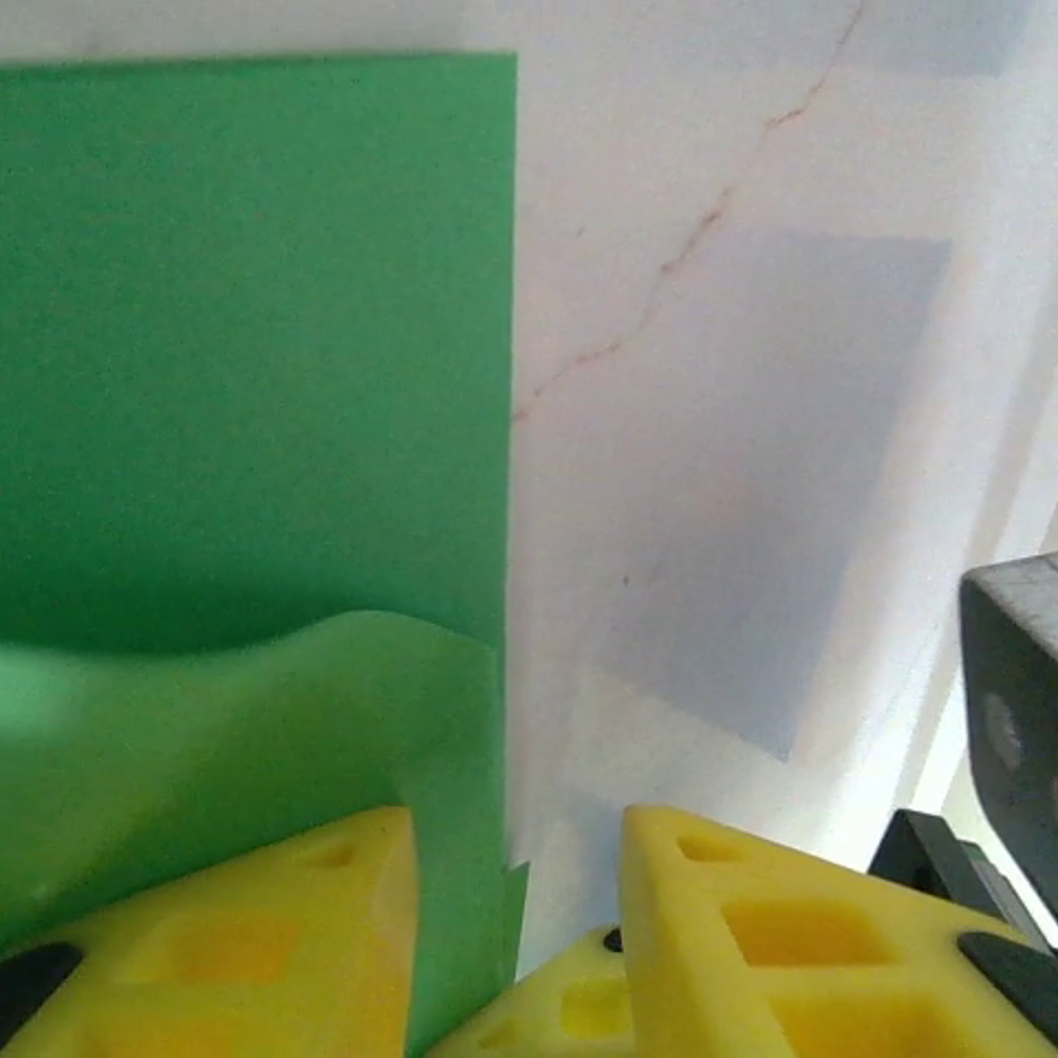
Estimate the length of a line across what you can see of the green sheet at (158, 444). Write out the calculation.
Physical span ≈ 6.2 cm
Edge pixels: (158, 65), (158, 878)
Span in the image = 878 − 65 = 813 px
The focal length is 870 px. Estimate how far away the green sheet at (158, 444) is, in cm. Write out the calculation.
Distance from the camera = focal length × physical span ÷ span in the image = 870 × 6.2 ÷ 813 = 6.6 cm
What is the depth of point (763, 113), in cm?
11.5
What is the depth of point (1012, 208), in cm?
22.6
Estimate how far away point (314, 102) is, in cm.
6.4
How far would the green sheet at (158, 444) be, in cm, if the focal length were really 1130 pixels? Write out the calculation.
Distance from the camera = focal length × physical span ÷ span in the image = 1130 × 6.2 ÷ 813 = 8.6 cm
